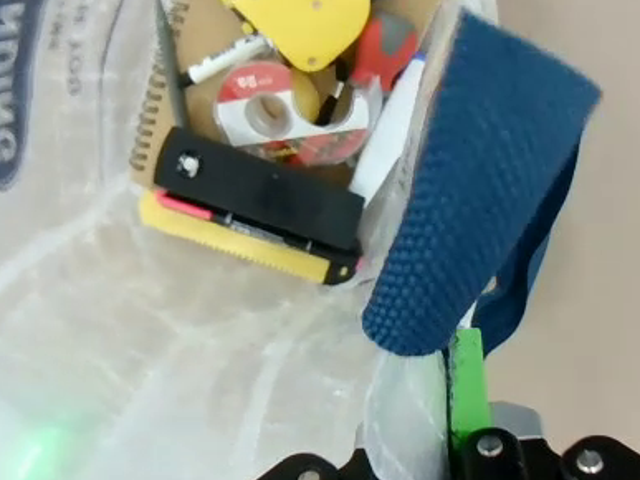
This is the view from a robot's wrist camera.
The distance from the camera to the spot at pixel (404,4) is 294 mm.
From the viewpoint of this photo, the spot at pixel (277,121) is 308 mm away.
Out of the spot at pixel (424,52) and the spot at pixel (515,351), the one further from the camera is the spot at pixel (515,351).
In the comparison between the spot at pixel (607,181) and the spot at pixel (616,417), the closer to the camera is the spot at pixel (607,181).
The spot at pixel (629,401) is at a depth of 400 mm.
